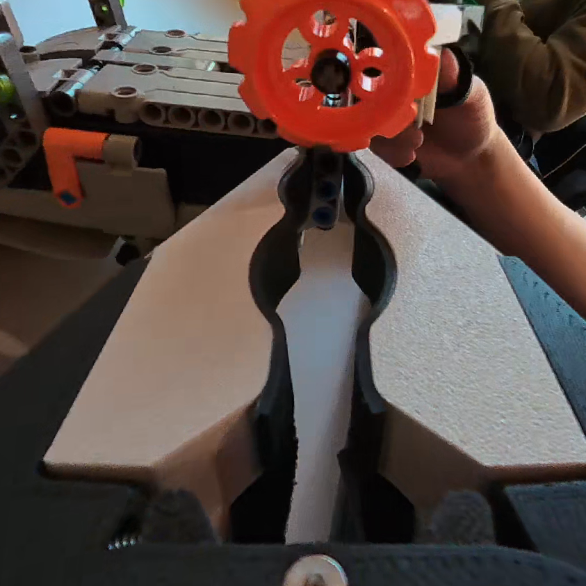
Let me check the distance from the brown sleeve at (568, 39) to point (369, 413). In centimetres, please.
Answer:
107.7 centimetres.
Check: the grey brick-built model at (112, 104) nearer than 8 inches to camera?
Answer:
Yes.
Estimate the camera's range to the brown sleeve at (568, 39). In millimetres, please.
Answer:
911 millimetres.
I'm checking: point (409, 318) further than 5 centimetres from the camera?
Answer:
Yes.
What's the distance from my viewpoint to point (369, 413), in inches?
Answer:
3.0 inches.
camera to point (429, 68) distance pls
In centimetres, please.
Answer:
10.0 centimetres.
